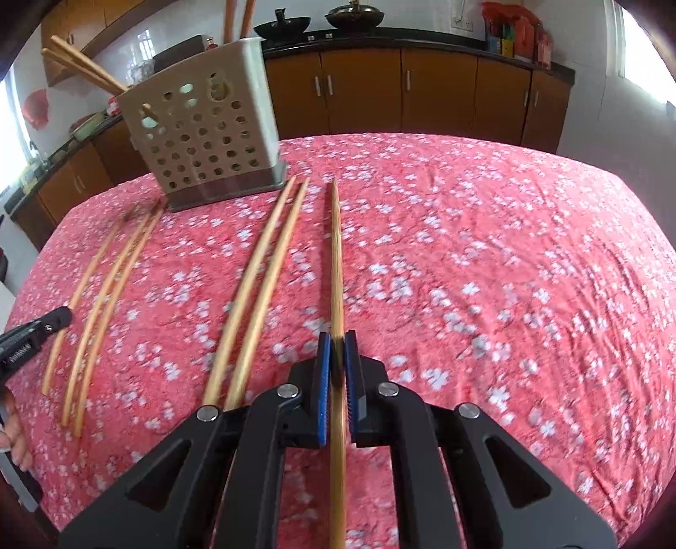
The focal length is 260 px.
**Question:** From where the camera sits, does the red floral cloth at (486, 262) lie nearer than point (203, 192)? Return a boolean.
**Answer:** True

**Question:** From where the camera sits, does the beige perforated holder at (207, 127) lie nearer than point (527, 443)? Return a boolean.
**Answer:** False

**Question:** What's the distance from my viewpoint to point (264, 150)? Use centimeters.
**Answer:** Roughly 19.9 cm

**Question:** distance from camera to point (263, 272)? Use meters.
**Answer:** Roughly 0.166 m

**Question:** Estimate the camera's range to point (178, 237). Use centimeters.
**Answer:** Roughly 20.3 cm

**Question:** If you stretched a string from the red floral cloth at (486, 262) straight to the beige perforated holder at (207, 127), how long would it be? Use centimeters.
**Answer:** Roughly 23.7 cm

